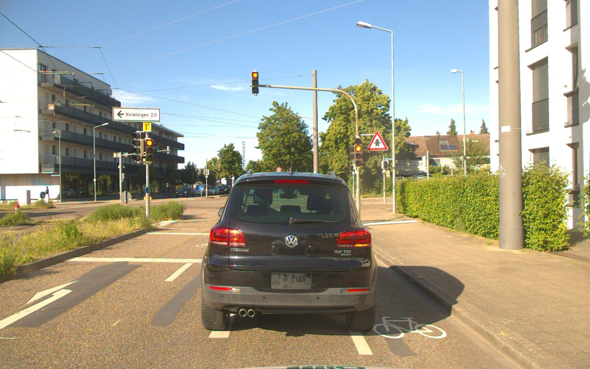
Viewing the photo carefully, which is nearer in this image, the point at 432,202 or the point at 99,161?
the point at 432,202

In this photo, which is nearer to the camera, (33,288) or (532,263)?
(33,288)

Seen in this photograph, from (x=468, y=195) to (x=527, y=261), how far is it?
5.22 m

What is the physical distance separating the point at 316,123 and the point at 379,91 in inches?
285

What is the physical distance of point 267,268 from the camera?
182 inches

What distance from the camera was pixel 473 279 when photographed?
753 centimetres

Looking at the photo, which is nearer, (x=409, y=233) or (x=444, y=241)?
(x=444, y=241)

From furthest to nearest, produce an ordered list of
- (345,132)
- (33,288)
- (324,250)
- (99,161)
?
1. (99,161)
2. (345,132)
3. (33,288)
4. (324,250)

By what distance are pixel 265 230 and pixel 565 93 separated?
14.1m

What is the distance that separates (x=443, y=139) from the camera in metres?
75.6

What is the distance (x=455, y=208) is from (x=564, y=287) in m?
8.29

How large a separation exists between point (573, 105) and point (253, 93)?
11.0 metres

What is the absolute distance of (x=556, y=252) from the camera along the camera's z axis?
9922 millimetres

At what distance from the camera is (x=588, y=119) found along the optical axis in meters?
14.3

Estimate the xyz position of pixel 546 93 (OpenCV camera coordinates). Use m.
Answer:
(8.44, -2.87, 16.98)

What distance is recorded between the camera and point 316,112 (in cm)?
5175

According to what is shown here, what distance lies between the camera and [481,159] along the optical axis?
2443 inches

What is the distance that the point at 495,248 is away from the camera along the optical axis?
10.9 meters

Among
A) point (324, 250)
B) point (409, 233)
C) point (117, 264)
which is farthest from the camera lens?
point (409, 233)

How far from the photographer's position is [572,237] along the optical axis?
11.6 meters

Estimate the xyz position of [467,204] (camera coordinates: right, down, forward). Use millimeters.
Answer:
(4814, 627, 14239)

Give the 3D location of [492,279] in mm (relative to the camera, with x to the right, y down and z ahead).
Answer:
(2920, 1410, 7508)

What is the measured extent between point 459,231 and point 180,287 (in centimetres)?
980
